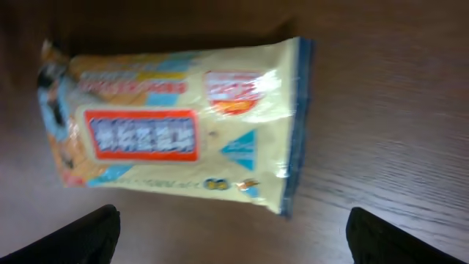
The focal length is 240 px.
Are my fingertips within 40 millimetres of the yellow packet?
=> no
